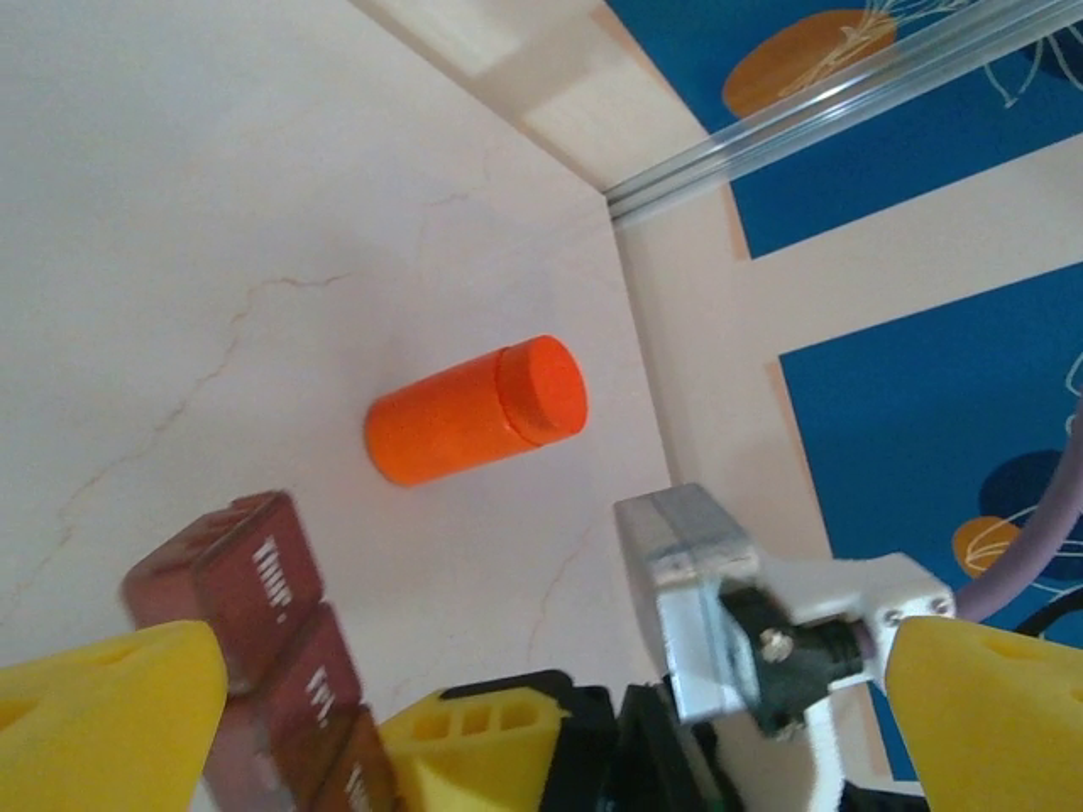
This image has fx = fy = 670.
Would you say the small orange cylindrical bottle is wider than 3.5 cm? Answer yes or no. -> Yes
What is the longest measurement of the small orange cylindrical bottle? (in centimeters) -> ~11.9 cm
How far does the camera sit from the small orange cylindrical bottle? (in centimeters) -> ~31.2 cm
